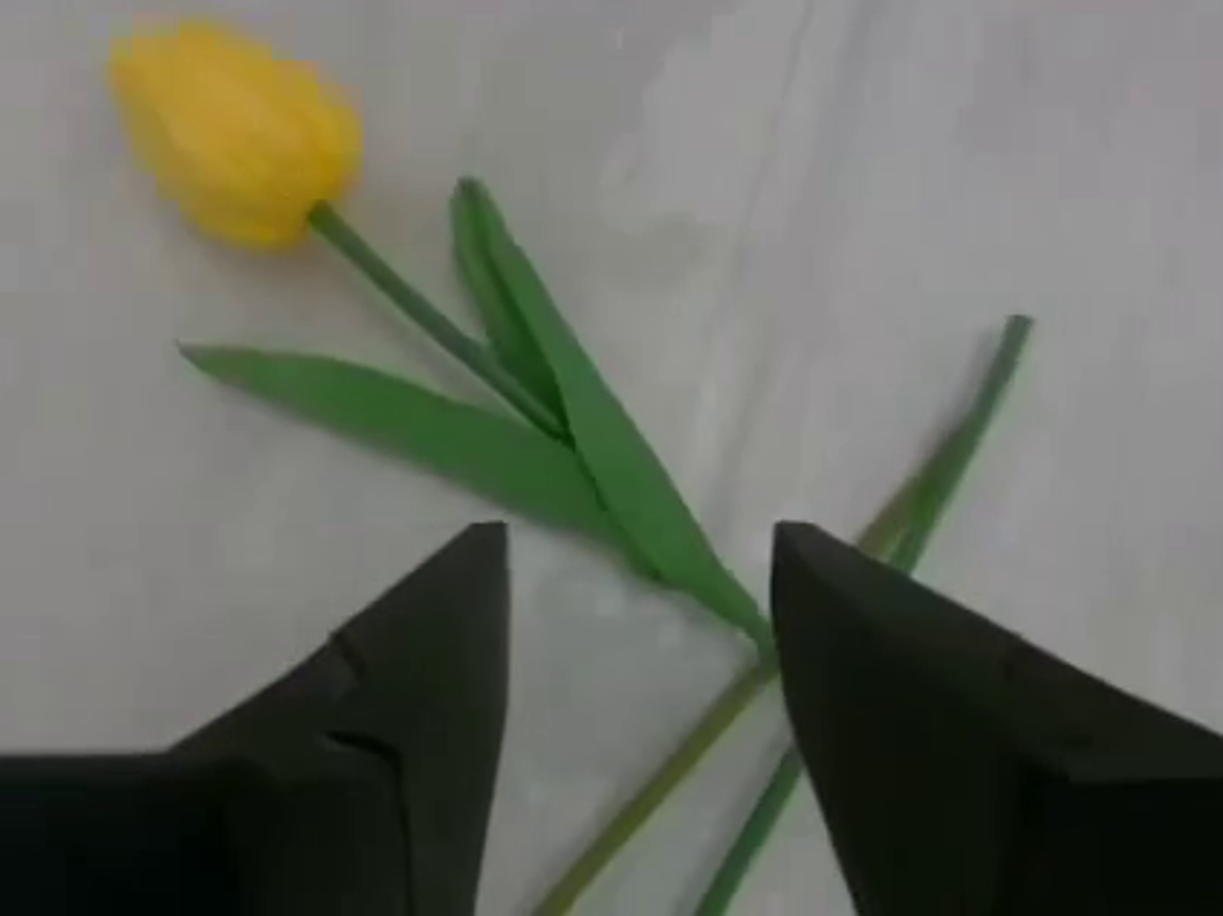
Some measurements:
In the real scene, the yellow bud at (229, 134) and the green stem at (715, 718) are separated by 14 centimeters, point to point.
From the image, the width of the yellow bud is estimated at 3 centimeters.
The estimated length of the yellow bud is 5 centimeters.
